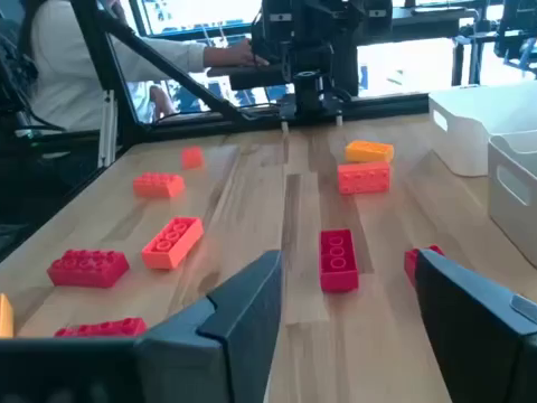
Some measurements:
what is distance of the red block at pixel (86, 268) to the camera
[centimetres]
That's 34 centimetres.
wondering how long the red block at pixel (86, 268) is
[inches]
I'd put the red block at pixel (86, 268) at 3 inches.
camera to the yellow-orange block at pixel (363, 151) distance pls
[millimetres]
I'd say 500 millimetres.
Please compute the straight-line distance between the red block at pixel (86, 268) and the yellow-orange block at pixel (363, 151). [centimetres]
I get 35 centimetres.
